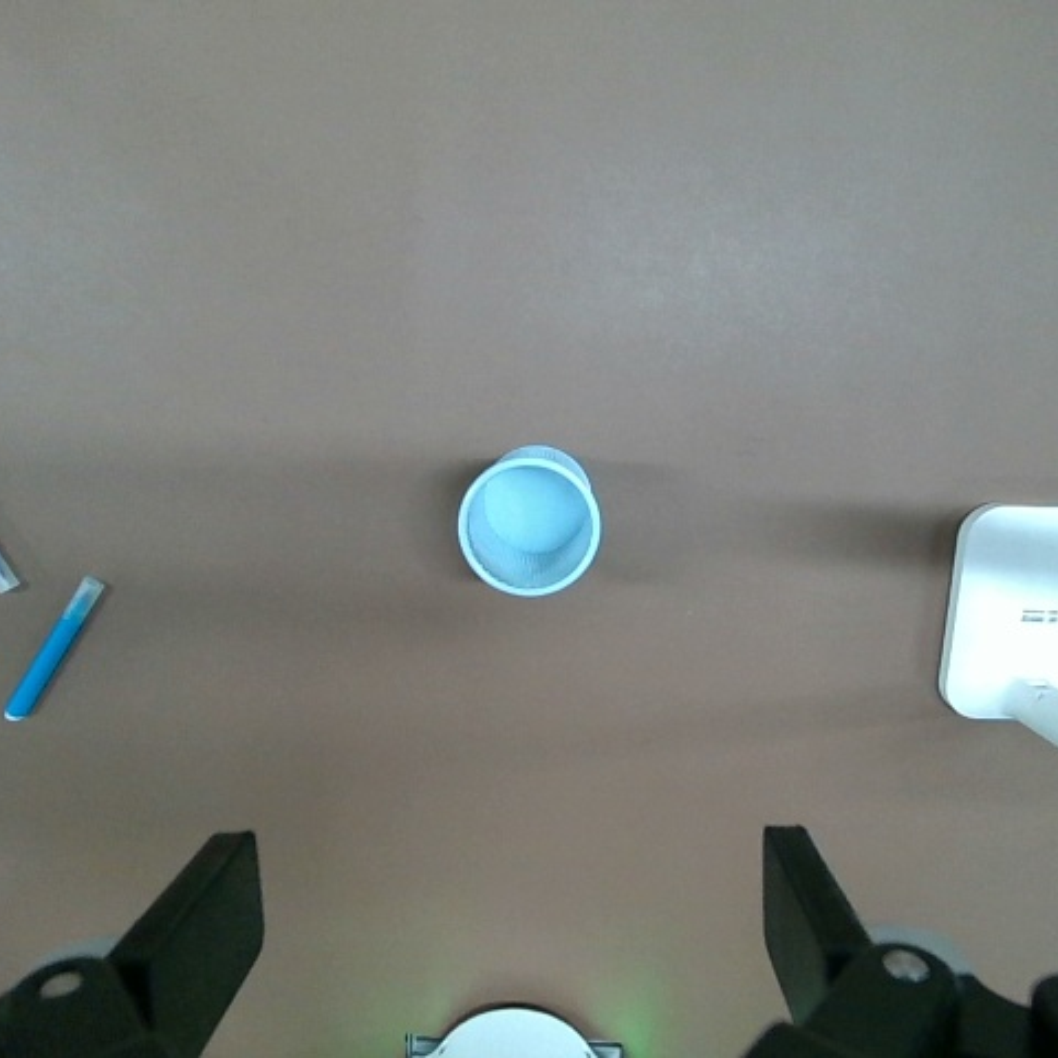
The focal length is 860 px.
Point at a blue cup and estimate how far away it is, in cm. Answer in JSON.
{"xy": [530, 523], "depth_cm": 62.8}
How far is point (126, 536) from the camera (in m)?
0.638
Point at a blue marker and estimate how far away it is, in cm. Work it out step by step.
Pixel: (54, 653)
Opposite edges: (13, 719), (96, 581)
Span in pixels = sqrt((96 - 13)^2 + (719 - 581)^2) = 161 px
True span: about 12.9 cm
Depth = focal length * true span / span in pixels = 860 * 12.9 / 161 = 68.9 cm
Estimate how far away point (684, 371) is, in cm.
61.4
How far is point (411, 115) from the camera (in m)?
0.575
